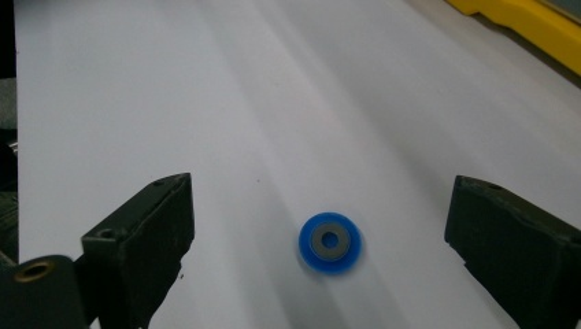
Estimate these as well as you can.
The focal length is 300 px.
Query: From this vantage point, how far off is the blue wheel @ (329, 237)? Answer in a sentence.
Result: The distance from the camera to the blue wheel @ (329, 237) comes out to 14.6 centimeters.
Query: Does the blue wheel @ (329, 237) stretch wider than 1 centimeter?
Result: yes
